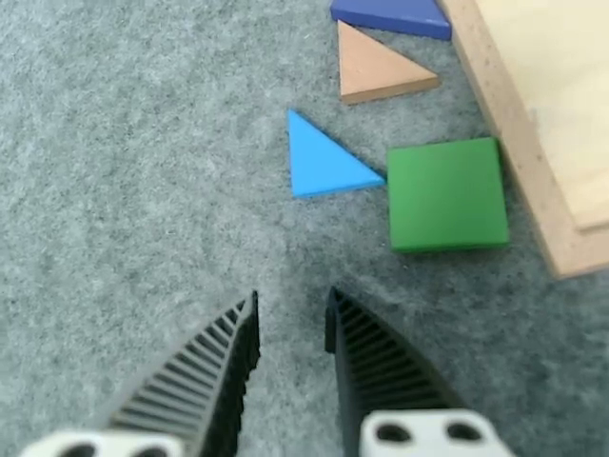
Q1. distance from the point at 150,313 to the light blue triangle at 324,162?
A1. About 0.081 m.

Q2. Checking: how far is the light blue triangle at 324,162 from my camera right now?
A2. About 0.143 m.

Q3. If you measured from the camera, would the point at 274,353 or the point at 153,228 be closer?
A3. The point at 274,353.

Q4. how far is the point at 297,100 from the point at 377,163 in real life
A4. About 0.038 m.

